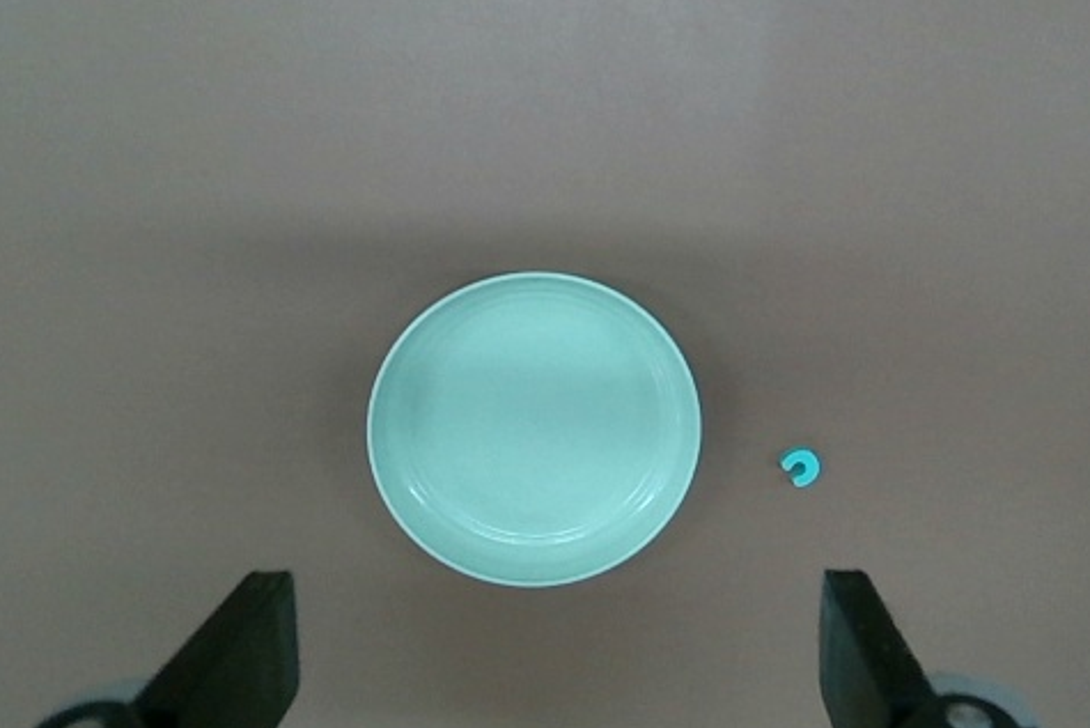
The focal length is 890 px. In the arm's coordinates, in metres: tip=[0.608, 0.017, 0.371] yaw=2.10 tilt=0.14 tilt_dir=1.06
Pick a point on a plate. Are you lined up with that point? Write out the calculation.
Plate: at (535, 416)
Going straight down, the gripper lands at: (555, 229)
Offset right in the image: about -0.017 m
Offset up in the image: about -0.115 m
Image right, in the arm's axes = (cos(yaw), sin(yaw)) = (cos(2.10), sin(2.10)) = (-0.505, 0.863)
Image up, in the arm's axes = (-sin(yaw), cos(yaw)) = (-0.863, -0.505)
Move = offset right * image right + offset up * image up = -0.017 * (-0.505, 0.863) + (-0.115) * (-0.863, -0.505) = (0.108, 0.043) m
New position = tip + move = (0.608, 0.017) + (0.108, 0.043) = (0.716, 0.060) m
Distance to move = sqrt(0.108^2 + 0.043^2) = 0.116 m
Lined up (within 0.02 m)? 0.116 >= 0.02, so no
